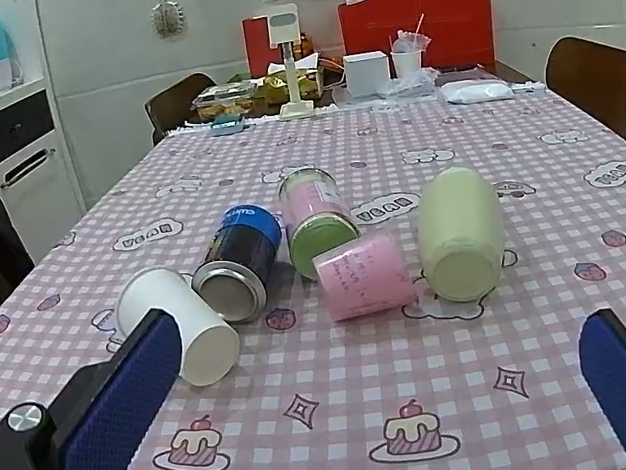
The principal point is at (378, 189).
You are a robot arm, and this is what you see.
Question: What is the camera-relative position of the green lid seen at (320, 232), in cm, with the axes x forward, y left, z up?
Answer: [44.0, 5.2, -5.3]

